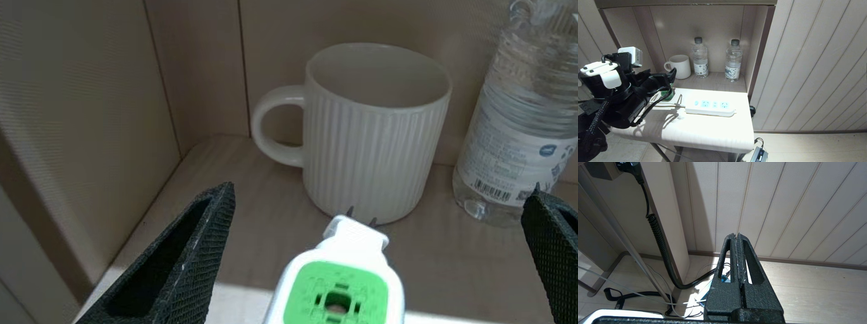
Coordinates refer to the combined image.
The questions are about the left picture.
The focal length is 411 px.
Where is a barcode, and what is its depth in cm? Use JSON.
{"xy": [493, 190], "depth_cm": 29.0}
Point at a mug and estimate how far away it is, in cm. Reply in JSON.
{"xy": [371, 131], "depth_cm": 24.7}
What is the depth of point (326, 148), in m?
0.264
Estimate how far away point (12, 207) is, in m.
0.194
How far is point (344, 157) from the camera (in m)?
0.262
